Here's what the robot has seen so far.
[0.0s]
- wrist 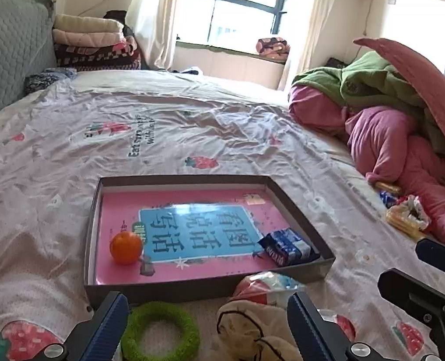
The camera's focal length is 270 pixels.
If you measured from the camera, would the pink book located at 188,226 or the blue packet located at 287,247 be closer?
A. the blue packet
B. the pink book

A

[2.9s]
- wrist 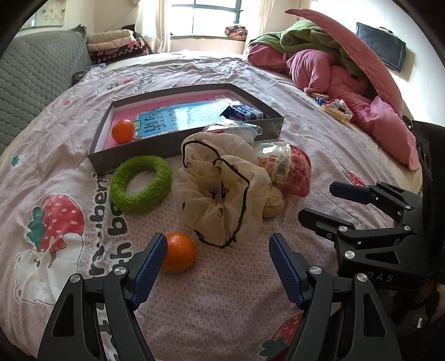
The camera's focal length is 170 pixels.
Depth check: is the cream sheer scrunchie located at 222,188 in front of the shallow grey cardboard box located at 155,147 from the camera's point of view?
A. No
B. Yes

B

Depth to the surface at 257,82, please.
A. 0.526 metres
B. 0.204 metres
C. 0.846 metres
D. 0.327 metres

A

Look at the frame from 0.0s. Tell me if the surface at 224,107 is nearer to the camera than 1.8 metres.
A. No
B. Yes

B

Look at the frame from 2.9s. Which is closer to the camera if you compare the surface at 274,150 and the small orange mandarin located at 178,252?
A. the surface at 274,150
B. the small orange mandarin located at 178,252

B

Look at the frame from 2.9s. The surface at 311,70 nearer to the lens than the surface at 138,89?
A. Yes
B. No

B

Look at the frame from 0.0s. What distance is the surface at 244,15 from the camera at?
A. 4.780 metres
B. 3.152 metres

B

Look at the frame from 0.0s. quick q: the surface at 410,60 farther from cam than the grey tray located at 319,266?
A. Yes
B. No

A

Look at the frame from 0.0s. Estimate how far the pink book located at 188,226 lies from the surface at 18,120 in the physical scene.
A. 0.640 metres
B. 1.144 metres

A

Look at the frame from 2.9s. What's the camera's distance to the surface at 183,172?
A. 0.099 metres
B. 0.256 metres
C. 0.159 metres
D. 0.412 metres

C

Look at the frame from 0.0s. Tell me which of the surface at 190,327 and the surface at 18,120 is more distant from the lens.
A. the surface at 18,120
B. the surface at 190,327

A

